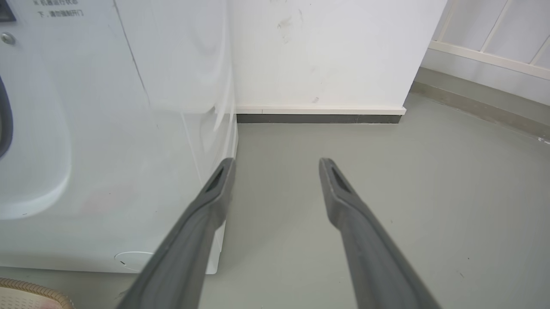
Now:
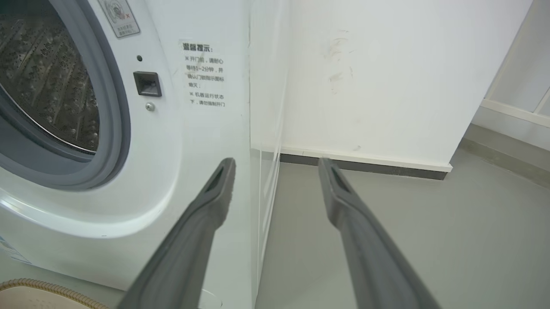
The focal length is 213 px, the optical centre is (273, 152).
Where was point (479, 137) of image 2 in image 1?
[430, 80]
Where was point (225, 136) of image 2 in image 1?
[100, 59]
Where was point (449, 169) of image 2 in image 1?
[403, 111]
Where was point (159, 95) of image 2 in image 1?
[11, 19]
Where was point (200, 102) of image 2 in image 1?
[51, 13]
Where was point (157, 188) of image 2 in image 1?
[59, 150]
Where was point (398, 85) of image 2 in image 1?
[349, 27]
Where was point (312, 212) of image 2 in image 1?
[274, 168]
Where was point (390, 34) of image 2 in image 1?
out of view
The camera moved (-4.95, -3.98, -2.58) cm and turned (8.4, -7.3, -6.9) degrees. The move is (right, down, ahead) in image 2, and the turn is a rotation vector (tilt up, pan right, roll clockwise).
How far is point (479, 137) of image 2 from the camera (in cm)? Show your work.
Match in image 1: (430, 80)
Lens distortion: too large to triangulate
Depth ≈ 109.6 cm
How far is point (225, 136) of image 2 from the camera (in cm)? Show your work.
Match in image 1: (100, 59)
Lens distortion: too large to triangulate
Depth ≈ 19.1 cm
